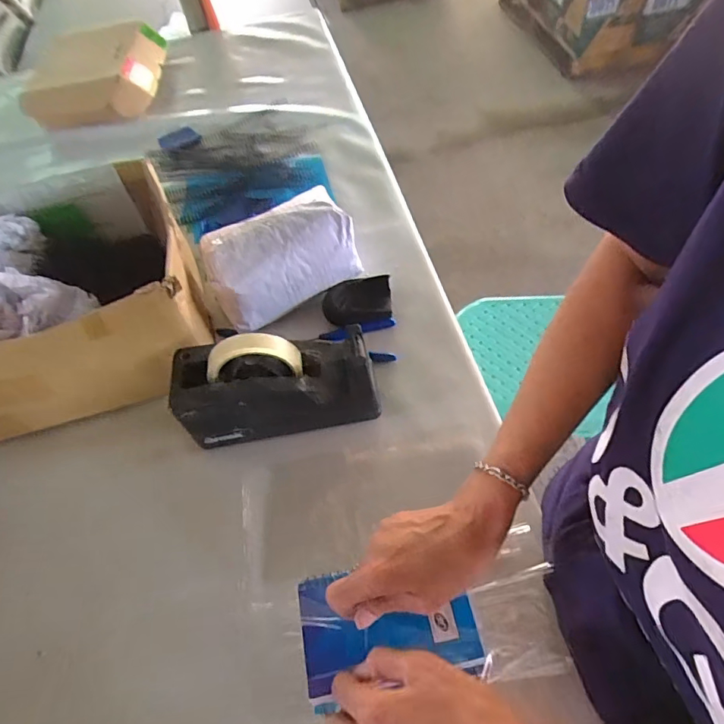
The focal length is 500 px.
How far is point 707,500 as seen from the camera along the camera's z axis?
0.21 metres

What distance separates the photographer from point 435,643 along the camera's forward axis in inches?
14.55

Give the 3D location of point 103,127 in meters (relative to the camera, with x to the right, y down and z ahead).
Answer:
(-0.473, -0.429, 0.909)

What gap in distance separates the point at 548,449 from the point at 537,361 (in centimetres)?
6.3

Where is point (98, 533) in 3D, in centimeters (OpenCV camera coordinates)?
(-26.3, 17.1, 49.5)

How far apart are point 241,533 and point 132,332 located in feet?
0.72

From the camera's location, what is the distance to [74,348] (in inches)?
18.09

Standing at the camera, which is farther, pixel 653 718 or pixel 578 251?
pixel 578 251

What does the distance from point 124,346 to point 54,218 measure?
0.798ft

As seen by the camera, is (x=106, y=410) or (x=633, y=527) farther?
(x=106, y=410)

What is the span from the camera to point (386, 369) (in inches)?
22.63

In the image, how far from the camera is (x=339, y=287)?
0.61 metres

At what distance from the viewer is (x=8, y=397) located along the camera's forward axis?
49.3 centimetres

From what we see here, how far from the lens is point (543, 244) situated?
5.325ft

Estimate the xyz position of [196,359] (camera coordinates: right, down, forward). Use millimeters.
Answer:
(-165, -3, 497)

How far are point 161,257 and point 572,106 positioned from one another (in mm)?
1944

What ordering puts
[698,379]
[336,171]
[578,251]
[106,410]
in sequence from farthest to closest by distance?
1. [578,251]
2. [336,171]
3. [106,410]
4. [698,379]

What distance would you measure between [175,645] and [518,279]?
1461 mm

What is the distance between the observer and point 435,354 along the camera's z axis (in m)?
0.58

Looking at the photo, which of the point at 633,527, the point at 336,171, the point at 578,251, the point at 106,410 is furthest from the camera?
the point at 578,251

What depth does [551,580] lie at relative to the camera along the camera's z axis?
1.207 feet

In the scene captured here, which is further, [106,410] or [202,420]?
[106,410]

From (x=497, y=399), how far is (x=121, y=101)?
844 mm
